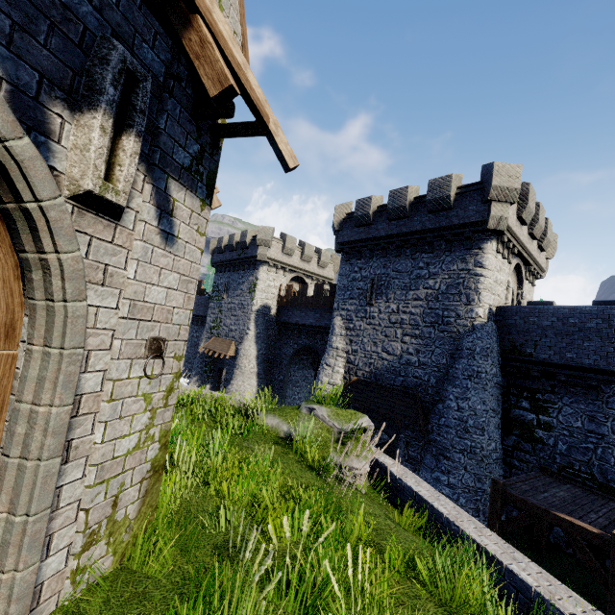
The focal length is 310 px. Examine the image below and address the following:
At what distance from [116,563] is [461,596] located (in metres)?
3.56

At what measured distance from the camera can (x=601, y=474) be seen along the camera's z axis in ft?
39.7

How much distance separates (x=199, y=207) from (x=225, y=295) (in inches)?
1223

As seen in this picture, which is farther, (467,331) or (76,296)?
(467,331)

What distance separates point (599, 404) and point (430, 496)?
11.6 metres

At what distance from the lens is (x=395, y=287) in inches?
733

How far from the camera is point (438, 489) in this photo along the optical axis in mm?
14023

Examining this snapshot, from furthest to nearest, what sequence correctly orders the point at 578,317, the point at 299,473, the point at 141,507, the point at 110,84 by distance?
the point at 578,317
the point at 299,473
the point at 141,507
the point at 110,84

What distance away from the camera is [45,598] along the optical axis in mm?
2473

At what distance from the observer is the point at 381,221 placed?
19.6 m

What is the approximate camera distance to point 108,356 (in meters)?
2.75

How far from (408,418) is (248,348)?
17193 mm

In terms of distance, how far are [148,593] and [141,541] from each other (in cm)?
56

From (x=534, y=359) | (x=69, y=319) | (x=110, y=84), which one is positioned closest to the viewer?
(x=69, y=319)

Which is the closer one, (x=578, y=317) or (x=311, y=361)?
(x=578, y=317)

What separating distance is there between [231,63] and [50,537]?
13.6ft

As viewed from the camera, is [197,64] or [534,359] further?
[534,359]

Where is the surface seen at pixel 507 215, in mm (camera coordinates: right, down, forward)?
(9600, -4397, 14734)

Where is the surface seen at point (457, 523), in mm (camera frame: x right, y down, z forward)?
(2453, 3519, 5016)

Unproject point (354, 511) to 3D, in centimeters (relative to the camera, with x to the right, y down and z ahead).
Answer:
(68, 299, 450)

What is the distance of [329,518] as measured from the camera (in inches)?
170

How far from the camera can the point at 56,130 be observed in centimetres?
216

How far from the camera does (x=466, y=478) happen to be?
13547 millimetres
